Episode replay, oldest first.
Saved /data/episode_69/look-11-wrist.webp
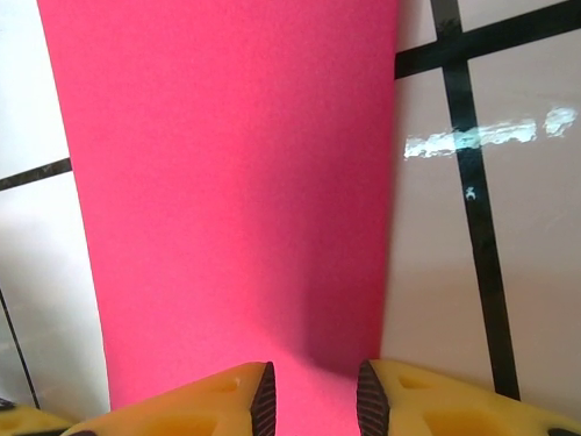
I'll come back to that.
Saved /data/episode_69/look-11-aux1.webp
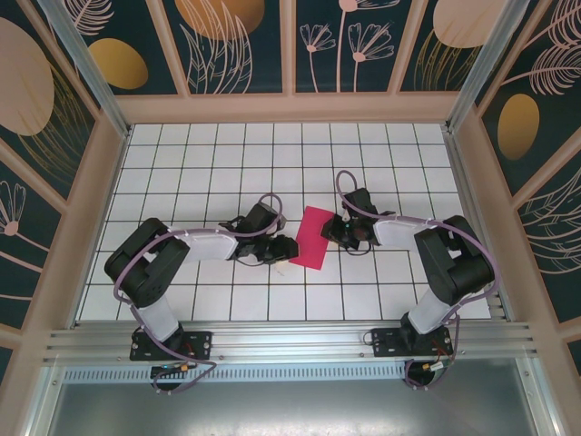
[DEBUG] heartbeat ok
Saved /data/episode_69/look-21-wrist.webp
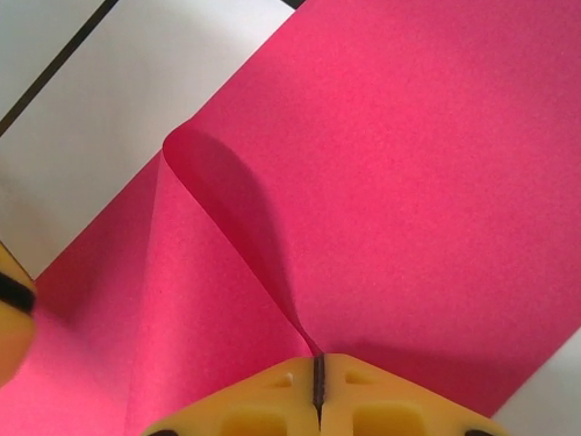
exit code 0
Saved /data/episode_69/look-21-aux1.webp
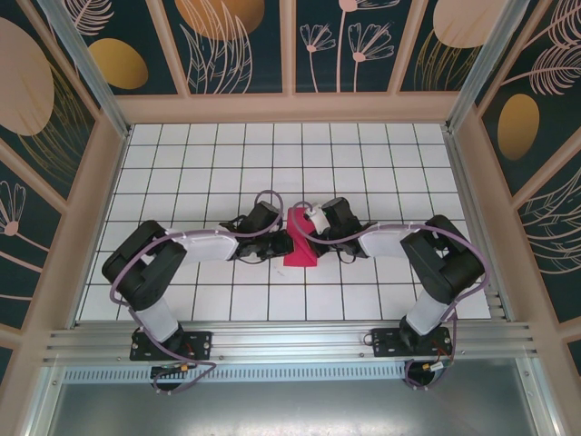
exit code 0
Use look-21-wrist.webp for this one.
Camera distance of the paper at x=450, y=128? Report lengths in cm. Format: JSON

{"result_cm": 10.1}

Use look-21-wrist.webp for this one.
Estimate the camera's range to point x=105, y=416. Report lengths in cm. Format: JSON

{"result_cm": 10.7}

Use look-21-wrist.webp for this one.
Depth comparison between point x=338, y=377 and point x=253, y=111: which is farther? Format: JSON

{"result": "point x=253, y=111"}

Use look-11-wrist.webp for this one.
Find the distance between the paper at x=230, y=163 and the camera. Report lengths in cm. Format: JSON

{"result_cm": 9.9}

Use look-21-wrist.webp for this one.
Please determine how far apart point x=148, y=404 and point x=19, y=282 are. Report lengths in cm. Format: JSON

{"result_cm": 3.9}

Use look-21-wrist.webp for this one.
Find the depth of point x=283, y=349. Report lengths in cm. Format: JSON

{"result_cm": 9.8}

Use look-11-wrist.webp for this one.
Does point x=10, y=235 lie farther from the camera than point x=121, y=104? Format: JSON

{"result": true}

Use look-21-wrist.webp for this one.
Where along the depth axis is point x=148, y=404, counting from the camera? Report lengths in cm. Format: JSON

{"result_cm": 9.9}

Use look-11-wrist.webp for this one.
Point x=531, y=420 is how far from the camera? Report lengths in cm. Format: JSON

{"result_cm": 6.3}

